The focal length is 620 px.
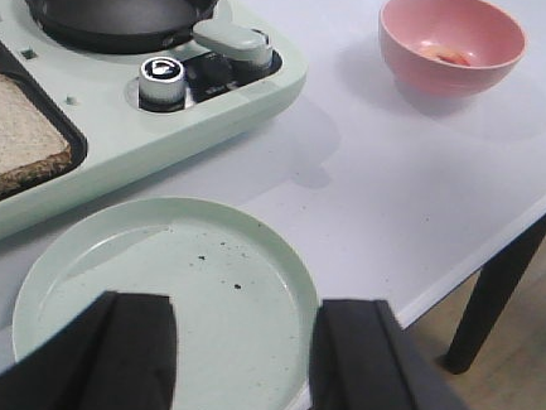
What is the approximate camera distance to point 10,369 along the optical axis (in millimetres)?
85

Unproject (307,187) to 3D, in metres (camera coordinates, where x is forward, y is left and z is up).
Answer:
(0.494, -0.027, 0.014)

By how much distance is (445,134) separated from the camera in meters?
0.561

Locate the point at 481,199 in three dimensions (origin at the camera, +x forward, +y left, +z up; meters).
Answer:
(0.508, -0.167, 0.004)

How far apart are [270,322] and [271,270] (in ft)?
0.136

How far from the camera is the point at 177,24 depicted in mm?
524

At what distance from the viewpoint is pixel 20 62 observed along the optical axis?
1.505 feet

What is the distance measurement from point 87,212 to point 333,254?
0.591 feet

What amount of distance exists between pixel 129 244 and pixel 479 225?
0.873 ft

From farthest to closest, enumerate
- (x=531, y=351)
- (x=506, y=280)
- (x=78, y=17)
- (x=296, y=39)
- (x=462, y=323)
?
(x=531, y=351)
(x=462, y=323)
(x=506, y=280)
(x=296, y=39)
(x=78, y=17)

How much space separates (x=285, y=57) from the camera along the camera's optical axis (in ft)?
1.669

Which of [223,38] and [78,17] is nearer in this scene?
[223,38]

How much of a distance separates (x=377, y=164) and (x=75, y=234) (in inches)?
9.94

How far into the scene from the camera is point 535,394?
125.4 centimetres

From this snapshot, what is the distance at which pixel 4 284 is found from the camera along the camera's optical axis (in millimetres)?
398

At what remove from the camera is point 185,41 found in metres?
0.504

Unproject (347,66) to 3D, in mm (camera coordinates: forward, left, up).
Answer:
(618, -73, 137)

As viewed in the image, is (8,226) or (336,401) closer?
(336,401)

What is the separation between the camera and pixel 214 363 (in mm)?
375

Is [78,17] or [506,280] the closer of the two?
[78,17]

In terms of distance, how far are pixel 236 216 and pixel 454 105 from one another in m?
0.268

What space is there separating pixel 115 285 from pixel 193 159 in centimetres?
13.6

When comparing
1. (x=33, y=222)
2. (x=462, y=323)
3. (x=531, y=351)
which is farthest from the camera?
(x=531, y=351)
